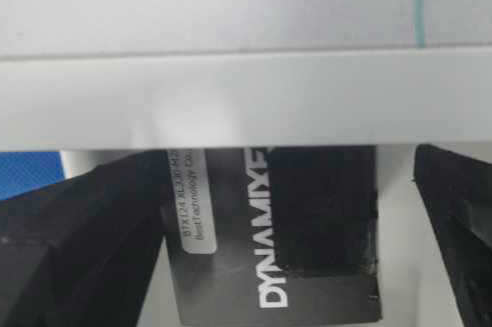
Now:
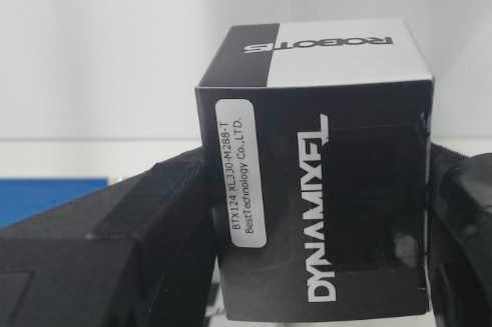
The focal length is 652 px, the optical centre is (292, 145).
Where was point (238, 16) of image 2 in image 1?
out of view
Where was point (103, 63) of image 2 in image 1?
out of view
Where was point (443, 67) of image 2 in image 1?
out of view
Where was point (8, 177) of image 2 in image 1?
out of view
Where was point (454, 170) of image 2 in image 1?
on the gripper
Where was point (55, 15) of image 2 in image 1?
out of view
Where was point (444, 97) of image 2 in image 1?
out of view
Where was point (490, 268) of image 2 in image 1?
on the gripper
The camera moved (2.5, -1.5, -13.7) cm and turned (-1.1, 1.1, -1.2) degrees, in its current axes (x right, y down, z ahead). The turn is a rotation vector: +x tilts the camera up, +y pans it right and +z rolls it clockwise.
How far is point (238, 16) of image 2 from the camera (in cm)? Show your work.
In image 1: out of view, so can't triangulate
Depth ≈ 21.5 cm
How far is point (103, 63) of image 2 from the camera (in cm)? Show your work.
In image 1: out of view, so can't triangulate
Depth ≈ 22.3 cm
